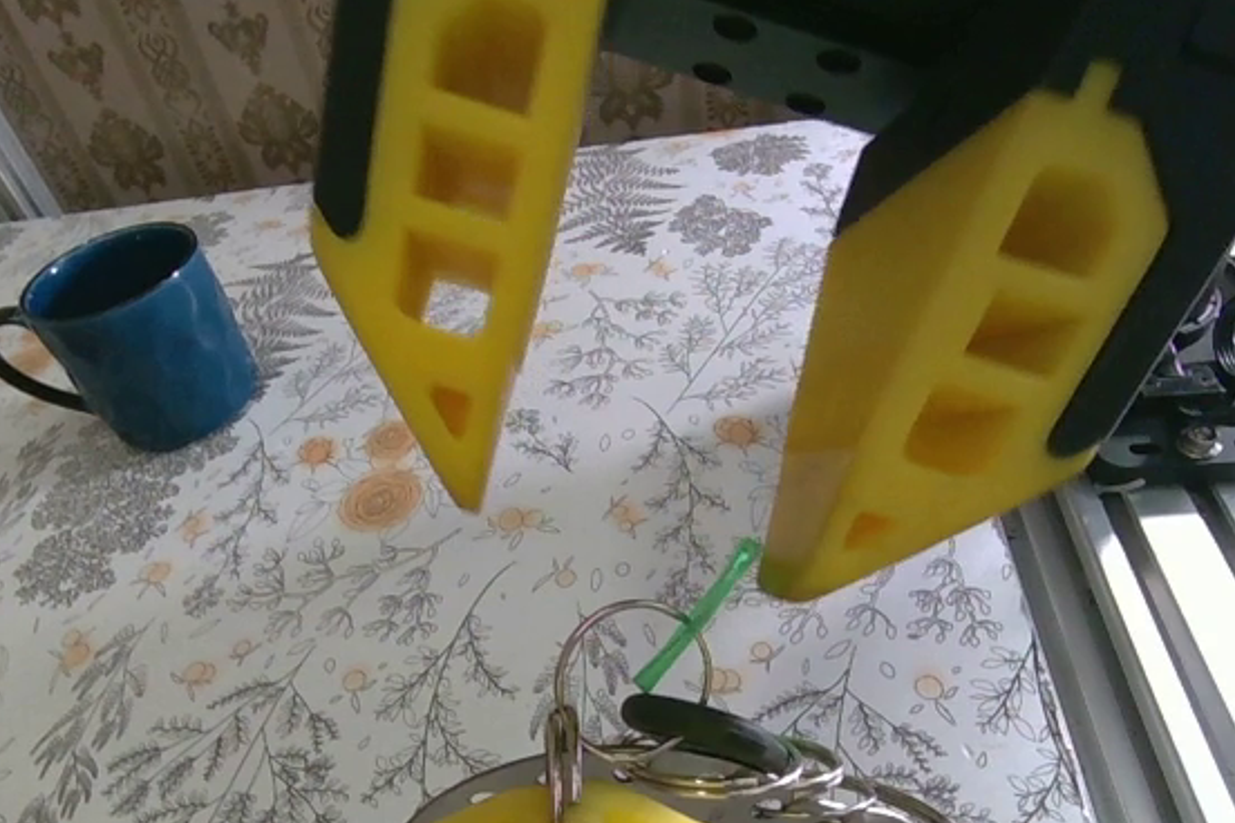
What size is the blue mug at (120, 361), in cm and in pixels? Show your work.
Actual size: about 11.2 cm
Opposite edges: (66, 253), (165, 451)
Size in the image = sqrt((165 - 66)^2 + (451 - 253)^2) = 221 px
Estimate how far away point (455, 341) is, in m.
0.10
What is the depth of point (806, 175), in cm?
53.4
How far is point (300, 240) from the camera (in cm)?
59.7
